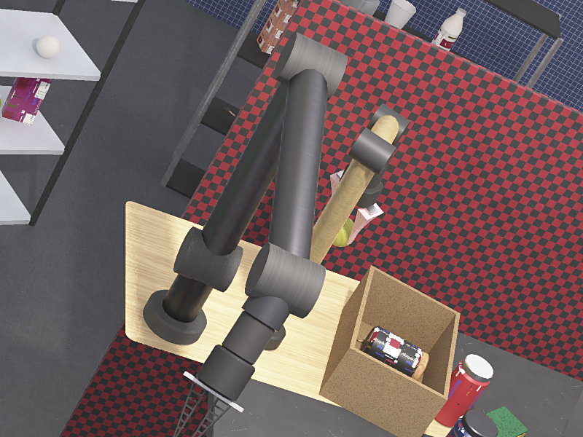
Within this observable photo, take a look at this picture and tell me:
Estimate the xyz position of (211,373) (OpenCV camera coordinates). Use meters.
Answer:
(-0.117, 0.229, 2.217)

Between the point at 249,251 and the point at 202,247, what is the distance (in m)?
0.435

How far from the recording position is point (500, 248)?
340.9 cm

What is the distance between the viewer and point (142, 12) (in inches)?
228.24

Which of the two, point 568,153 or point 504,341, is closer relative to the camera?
point 568,153

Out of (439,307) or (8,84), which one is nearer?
(439,307)

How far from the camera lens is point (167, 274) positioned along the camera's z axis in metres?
2.805

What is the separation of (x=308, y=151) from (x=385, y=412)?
0.608 m

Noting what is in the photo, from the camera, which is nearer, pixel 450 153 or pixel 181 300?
pixel 181 300

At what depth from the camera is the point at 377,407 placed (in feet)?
8.932

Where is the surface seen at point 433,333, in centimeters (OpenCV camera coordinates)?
(27.9, 22.6, 297.1)

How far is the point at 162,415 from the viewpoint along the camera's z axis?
12.020ft

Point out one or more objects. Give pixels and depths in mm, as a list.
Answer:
- jar [396,352]: 2835 mm

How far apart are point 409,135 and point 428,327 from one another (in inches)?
18.86

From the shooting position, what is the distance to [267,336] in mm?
2236

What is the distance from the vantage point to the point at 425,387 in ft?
8.818

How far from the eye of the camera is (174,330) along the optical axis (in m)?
2.626

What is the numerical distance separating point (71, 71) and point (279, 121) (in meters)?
1.703
